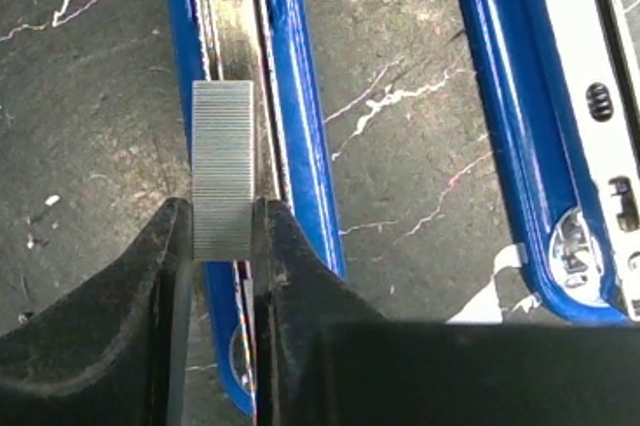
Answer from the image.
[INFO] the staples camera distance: 0.14 metres
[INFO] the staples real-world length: 0.03 metres
